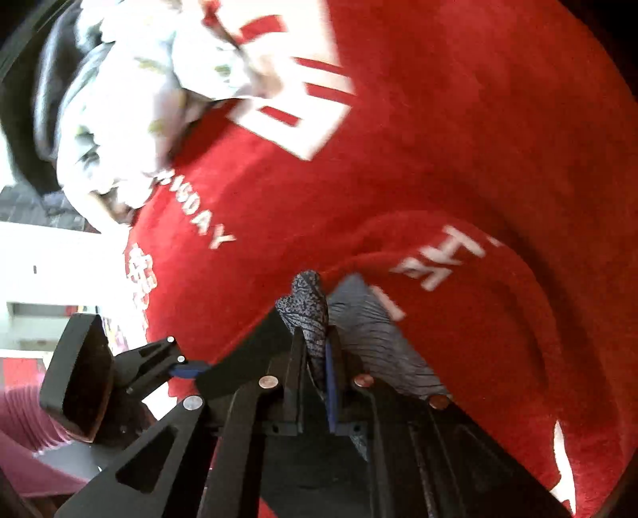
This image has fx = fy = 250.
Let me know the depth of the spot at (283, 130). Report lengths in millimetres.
The camera is 228 millimetres from the spot at (283, 130).
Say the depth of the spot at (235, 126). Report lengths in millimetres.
About 257 millimetres from the camera.
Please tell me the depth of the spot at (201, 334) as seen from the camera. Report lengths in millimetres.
The spot at (201, 334) sits about 259 millimetres away.
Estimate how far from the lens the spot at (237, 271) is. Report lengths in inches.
9.5 inches.
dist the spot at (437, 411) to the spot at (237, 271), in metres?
approx 0.217 metres
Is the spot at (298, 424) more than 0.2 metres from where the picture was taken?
no
